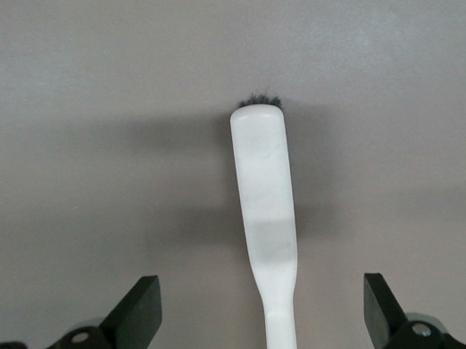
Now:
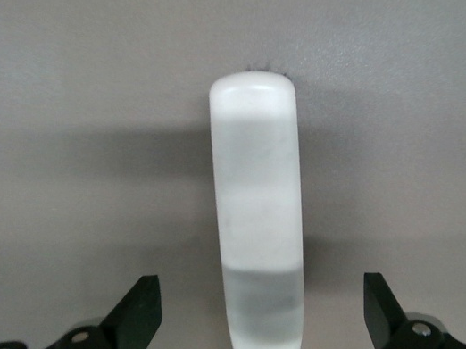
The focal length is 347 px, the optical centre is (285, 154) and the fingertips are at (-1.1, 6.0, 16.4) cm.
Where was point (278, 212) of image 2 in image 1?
[277, 190]
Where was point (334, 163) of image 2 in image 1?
[314, 154]
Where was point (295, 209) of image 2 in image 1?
[287, 188]
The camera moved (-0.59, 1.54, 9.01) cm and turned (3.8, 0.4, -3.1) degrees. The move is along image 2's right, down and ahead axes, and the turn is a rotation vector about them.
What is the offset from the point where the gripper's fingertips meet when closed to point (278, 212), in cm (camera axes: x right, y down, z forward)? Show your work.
Same point in image 1: (277, 190)
Lens distortion: small
Without the rotation = (277, 190) rotated by (-3.8, -0.4, 3.1) degrees = (272, 213)
Disparity in x = 272 − 278 = -6 px, too small to triangulate
Depth by eye ≈ 15.5 cm
Right of the camera = (x − centre x) × depth / focal length = (278 − 285) × 15.5 / 347 = -0.3 cm
Down from the camera = (y − centre y) × depth / focal length = (212 − 154) × 15.5 / 347 = 2.6 cm
From the fingertips = (right, down, depth) − fingertips = (-0.3, 2.6, 15.5) − (-1.1, 6.0, 16.4) = (0.8, -3.4, -0.9) cm
Between the fingers? no
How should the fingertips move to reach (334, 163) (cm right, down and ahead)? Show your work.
Same point in image 1: (314, 154)
Lens distortion: small
Without the rotation = (314, 154) rotated by (-3.8, -0.4, 3.1) degrees = (311, 179)
Disparity in x = 311 − 334 = -23 px
Pixels from centre = 311 − 285 = 26 px
Depth = (focal length × move right − pixels from centre × move ahead) / disparity = (347 × (-0.59) − 26 × 9.01) / (-23) = (-204.73 − 234.26) / (-23) = -438.99 / (-23) = 19.1 cm
Right of the camera = (x − centre x) × depth / focal length = (334 − 285) × 19.1 / 347 = 2.7 cm
Down from the camera = (y − centre y) × depth / focal length = (163 − 154) × 19.1 / 347 = 0.5 cm
From the fingertips = (right, down, depth) − fingertips = (2.7, 0.5, 19.1) − (-1.1, 6.0, 16.4) = (3.8, -5.5, 2.7) cm
Between the fingers? no
